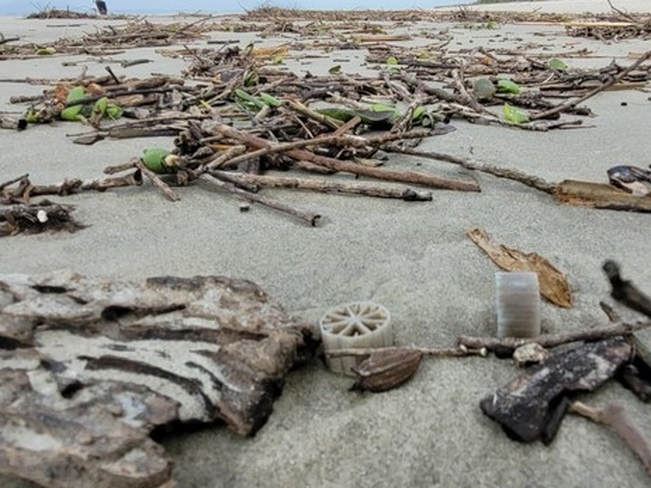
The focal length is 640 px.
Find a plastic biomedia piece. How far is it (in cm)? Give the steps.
Position in the image: (355, 332)
Opposite edges: (325, 350), (388, 311)
Size in pixels = sqrt((388 - 325)**2 + (350 - 311)**2) = 74 px
Real size ~ 2.2 cm
Depth = focal length * real size / size in pixels = 640 * 2.2 / 74 = 19.0 cm
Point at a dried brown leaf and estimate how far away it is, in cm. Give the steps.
Position in the image: (527, 263)
Opposite edges: (468, 229), (574, 301)
Size in pixels = sqrt((574 - 468)**2 + (301 - 229)**2) = 128 px
Real size ~ 4.9 cm
Depth = focal length * real size / size in pixels = 640 * 4.9 / 128 = 24.5 cm
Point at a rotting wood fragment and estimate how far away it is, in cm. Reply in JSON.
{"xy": [65, 364], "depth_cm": 17.5}
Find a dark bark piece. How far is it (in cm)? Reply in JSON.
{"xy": [637, 201], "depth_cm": 29.7}
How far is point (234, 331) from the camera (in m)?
0.189
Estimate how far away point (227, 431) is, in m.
0.171
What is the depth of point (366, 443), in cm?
16.9
